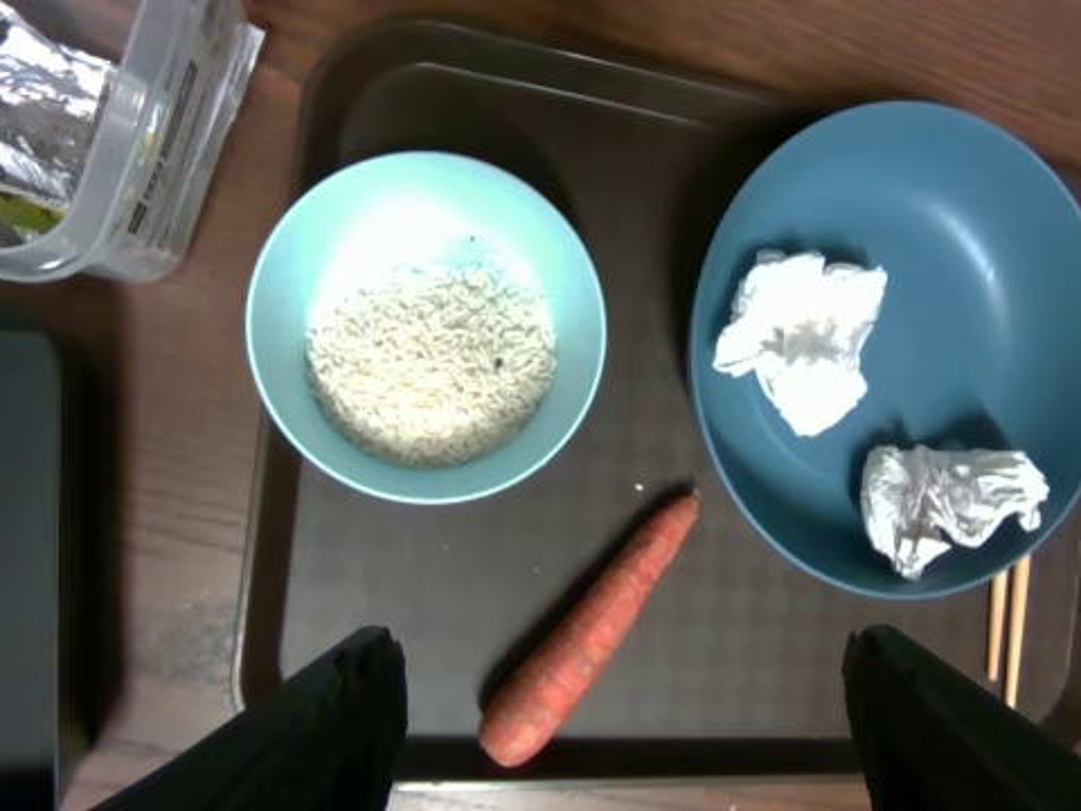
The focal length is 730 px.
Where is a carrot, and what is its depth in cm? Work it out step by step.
Pixel: (537, 699)
Edges: (491, 757), (696, 500)
Size in pixels = sqrt((696 - 491)^2 + (757 - 500)^2) = 329 px
True size ≈ 13.0 cm
Depth = focal length * true size / size in pixels = 730 * 13.0 / 329 = 28.8 cm
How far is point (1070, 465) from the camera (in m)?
0.320
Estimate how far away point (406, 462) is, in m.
0.272
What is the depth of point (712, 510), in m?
0.326
